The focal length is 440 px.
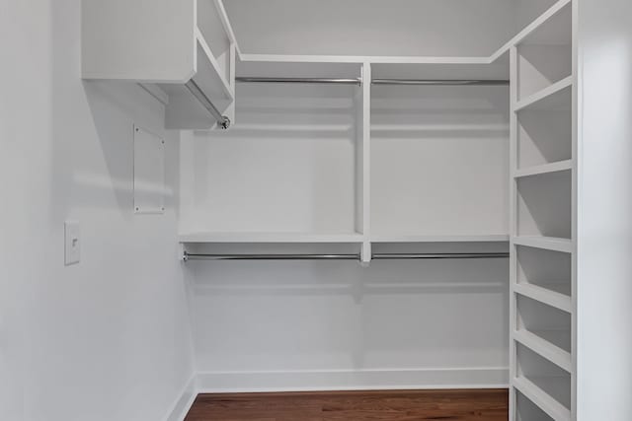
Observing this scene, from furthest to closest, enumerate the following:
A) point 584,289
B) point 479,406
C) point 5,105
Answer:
1. point 479,406
2. point 584,289
3. point 5,105

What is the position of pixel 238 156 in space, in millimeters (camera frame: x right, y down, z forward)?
(-439, -307, 2463)

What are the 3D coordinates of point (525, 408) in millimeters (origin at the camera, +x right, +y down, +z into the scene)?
(935, 885, 1939)

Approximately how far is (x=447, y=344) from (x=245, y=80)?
1862mm

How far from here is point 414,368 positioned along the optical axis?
251 centimetres

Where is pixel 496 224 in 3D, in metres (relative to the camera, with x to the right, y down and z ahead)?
(1.04, 0.08, 2.52)

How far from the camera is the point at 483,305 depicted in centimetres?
254

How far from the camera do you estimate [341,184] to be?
2486 mm

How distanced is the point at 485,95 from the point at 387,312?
1375 millimetres

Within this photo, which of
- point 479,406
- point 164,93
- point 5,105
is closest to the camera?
point 5,105

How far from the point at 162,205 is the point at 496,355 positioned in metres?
2.03

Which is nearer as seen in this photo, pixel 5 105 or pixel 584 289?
pixel 5 105

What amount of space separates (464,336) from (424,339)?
0.24 metres

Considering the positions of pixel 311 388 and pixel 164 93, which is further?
pixel 311 388

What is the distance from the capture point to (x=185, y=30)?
3.83ft

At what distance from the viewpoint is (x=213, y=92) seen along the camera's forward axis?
71.9 inches

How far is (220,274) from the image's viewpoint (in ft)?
8.09

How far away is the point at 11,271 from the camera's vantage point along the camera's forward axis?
2.90ft

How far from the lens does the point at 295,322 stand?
2492mm

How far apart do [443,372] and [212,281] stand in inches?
56.1

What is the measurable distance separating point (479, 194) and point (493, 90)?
608 millimetres

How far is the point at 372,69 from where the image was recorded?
2.26m

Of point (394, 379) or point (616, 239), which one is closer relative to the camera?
point (616, 239)
